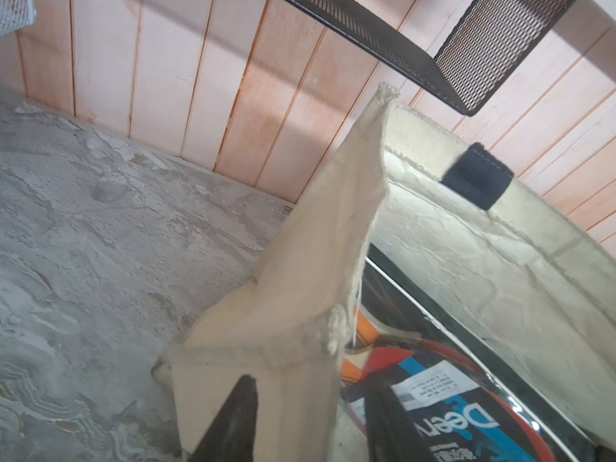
- fingers to the bag seen at (417, 193) forward along the gripper's pointing direction: 9.6 centimetres
- the bag seen at (417, 193) left-right relation to gripper: right
- Aim at the bag seen at (417, 193) image vertical direction: up
